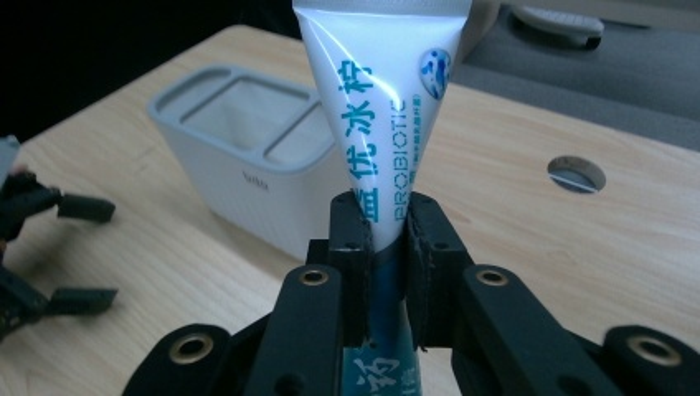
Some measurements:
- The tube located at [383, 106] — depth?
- roughly 77 millimetres
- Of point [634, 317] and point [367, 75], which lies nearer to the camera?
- point [367, 75]
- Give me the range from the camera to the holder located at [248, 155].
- roughly 216 millimetres
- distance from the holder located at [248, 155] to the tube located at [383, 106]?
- roughly 154 millimetres
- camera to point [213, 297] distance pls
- roughly 284 millimetres
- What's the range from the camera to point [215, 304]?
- roughly 280 millimetres
